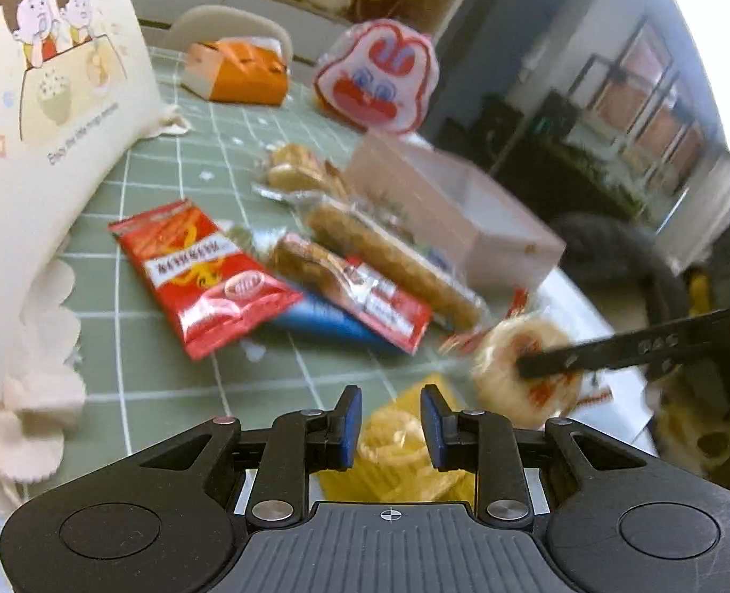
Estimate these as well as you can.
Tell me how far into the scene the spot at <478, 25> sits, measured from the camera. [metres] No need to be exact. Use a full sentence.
Relative to the camera, the spot at <478, 25> sits at a depth of 2.69 m.

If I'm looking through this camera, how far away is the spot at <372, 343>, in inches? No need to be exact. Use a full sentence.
The spot at <372, 343> has a depth from the camera of 10 in.

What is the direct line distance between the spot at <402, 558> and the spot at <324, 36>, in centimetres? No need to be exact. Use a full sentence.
As the crow flies, the spot at <402, 558> to the spot at <324, 36> is 159 cm.

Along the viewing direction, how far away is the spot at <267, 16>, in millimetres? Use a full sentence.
The spot at <267, 16> lies at roughly 1132 mm from the camera.

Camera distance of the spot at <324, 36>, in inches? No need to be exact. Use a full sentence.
In camera coordinates, the spot at <324, 36> has a depth of 50 in.

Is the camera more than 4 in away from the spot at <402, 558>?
No.

